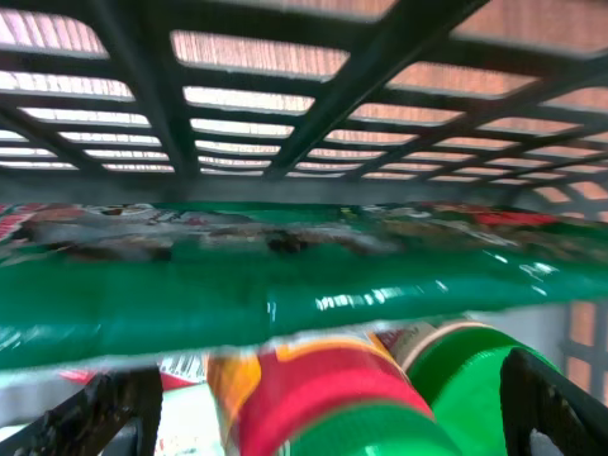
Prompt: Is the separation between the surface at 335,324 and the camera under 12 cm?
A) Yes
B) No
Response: A

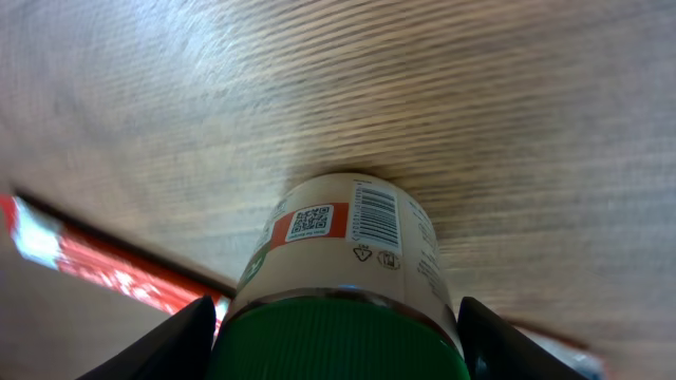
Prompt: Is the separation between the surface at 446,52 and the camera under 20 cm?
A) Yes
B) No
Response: A

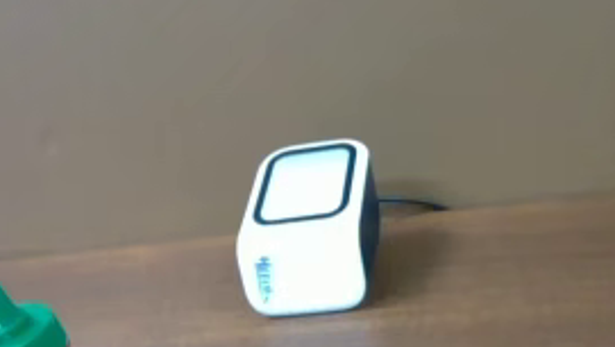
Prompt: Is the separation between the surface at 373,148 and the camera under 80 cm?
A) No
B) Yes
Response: B

